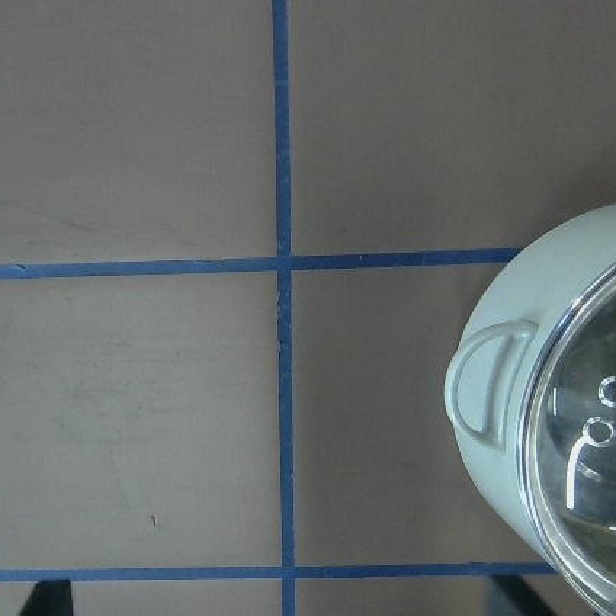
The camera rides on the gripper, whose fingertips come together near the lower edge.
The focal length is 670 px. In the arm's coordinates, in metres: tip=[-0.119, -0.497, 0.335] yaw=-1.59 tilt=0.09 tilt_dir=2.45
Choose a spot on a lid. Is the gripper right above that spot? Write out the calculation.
Lid: at (602, 414)
Where the gripper would land: (262, 351)
Error right in the picture: about 0.221 m
Error up in the picture: about -0.034 m
Picture right, in the arm's axes = (cos(yaw), sin(yaw)) = (cos(-1.59), sin(-1.59)) = (-0.019, -1.000)
Picture up, in the arm's axes = (-sin(yaw), cos(yaw)) = (1.000, -0.019)
Move = error right * picture right + error up * picture up = 0.221 * (-0.019, -1.000) + (-0.034) * (1.000, -0.019) = (-0.038, -0.220) m
Target = tip + move = (-0.119, -0.497) + (-0.038, -0.220) = (-0.157, -0.717) m
Distance to move = sqrt((-0.038)^2 + (-0.220)^2) = 0.223 m
Lined up (within 0.02 m)? 0.223 >= 0.02, so no
